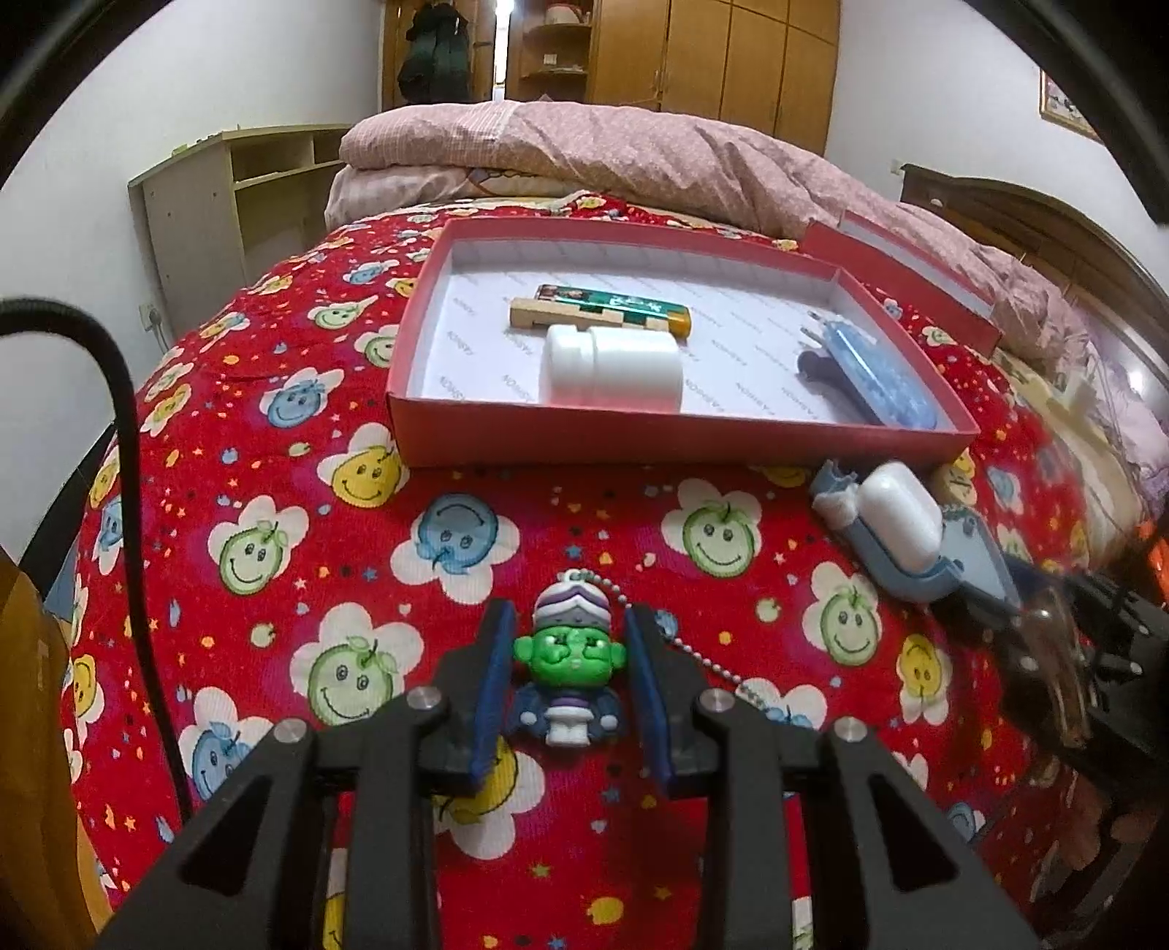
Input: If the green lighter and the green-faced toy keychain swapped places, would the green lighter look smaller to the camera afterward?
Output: No.
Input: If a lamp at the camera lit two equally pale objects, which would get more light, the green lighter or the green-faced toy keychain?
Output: The green-faced toy keychain.
